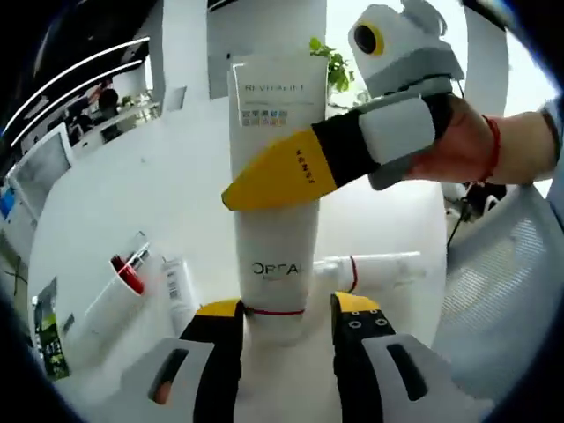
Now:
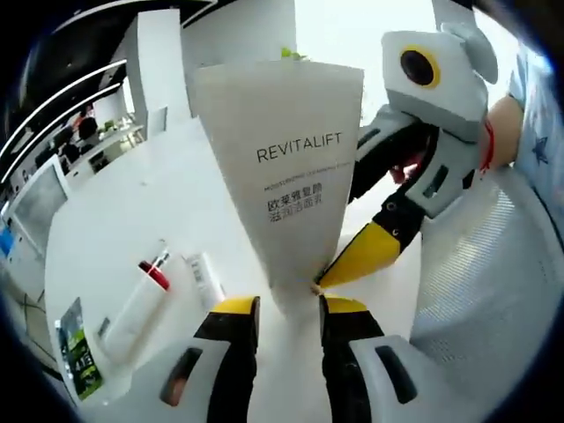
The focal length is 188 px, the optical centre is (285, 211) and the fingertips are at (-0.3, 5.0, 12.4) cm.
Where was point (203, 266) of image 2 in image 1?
[181, 276]
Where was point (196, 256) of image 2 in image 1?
[176, 262]
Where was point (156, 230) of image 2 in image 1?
[141, 219]
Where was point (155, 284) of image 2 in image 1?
[126, 286]
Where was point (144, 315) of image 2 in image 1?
[111, 319]
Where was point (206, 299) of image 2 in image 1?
[179, 319]
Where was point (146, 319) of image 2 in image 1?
[114, 323]
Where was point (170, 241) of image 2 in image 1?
[151, 236]
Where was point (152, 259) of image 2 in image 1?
[127, 255]
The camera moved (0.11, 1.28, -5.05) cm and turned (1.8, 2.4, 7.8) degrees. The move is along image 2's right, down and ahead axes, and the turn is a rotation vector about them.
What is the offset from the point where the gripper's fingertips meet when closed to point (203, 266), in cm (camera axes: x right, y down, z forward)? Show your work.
In image 1: (181, 276)
Lens distortion: too large to triangulate
Estimated depth ≈ 17.4 cm
Right of the camera ≈ -8.5 cm
Down from the camera ≈ 5.7 cm
From the fingertips = (right, down, depth) − fingertips = (-8.5, 5.7, 17.4) − (-0.3, 5.0, 12.4) = (-8.2, 0.7, 5.0) cm
Would closing now pinch that exact spot? no
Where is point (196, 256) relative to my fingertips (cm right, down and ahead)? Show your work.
In image 1: (176, 262)
Lens distortion: too large to triangulate
Estimated depth ≈ 19.2 cm
Right of the camera ≈ -10.0 cm
Down from the camera ≈ 5.2 cm
From the fingertips = (right, down, depth) − fingertips = (-10.0, 5.2, 19.2) − (-0.3, 5.0, 12.4) = (-9.7, 0.2, 6.8) cm
Would closing now pinch that exact spot? no
